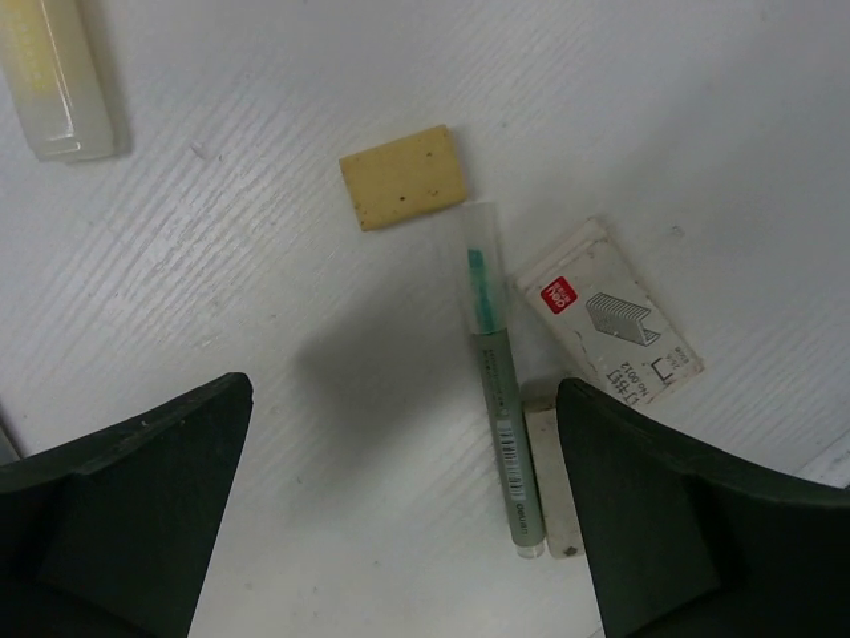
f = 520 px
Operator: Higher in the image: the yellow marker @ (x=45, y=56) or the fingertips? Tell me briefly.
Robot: The yellow marker @ (x=45, y=56) is higher in the image.
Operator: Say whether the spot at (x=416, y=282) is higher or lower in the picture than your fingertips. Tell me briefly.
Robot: In the picture, the spot at (x=416, y=282) appears higher than the fingertips.
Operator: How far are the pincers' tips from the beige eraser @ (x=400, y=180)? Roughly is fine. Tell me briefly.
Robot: Around 6 centimetres, I'd say.
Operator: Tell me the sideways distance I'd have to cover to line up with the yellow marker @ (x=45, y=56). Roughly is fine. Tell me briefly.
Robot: Should be 10 centimetres to the left.
